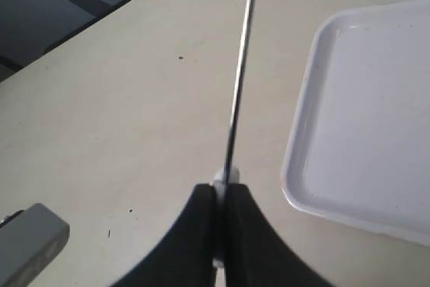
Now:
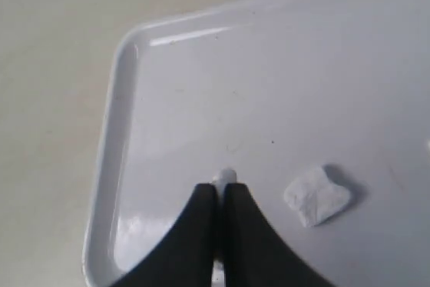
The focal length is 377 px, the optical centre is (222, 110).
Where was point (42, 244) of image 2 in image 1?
[243, 166]
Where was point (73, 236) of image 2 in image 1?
[269, 163]
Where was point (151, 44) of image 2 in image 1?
[349, 27]
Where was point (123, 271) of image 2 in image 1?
[311, 190]
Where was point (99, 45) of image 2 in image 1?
[298, 27]
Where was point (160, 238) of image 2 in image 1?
[346, 171]
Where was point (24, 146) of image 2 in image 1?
[230, 97]
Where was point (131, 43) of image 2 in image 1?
[330, 26]
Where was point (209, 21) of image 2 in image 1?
[406, 12]
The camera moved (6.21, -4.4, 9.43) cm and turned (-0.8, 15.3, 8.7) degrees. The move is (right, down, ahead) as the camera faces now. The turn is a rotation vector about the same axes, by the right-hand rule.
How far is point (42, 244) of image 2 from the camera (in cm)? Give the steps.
In image 1: (243, 166)
Lens distortion: small
Without the rotation = (243, 166) rotated by (0.8, -15.3, -8.7) degrees = (150, 165)
Disparity in x = 150 − 42 = 108 px
Pixels from centre = 150 − 222 = -72 px
Depth = (focal length × move right − pixels from centre × move ahead) / disparity = (377 × 6.21 − (-72) × 9.43) / 108 = (2341.17 − (-678.96)) / 108 = 3020.13 / 108 = 28.0 cm
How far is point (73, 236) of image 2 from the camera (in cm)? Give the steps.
In image 1: (269, 163)
Lens distortion: small
Without the rotation = (269, 163) rotated by (0.8, -15.3, -8.7) degrees = (175, 158)
Disparity in x = 175 − 73 = 102 px
Pixels from centre = 175 − 222 = -47 px
Depth = (focal length × move right − pixels from centre × move ahead) / disparity = (377 × 6.21 − (-47) × 9.43) / 102 = (2341.17 − (-443.21)) / 102 = 2784.38 / 102 = 27.3 cm
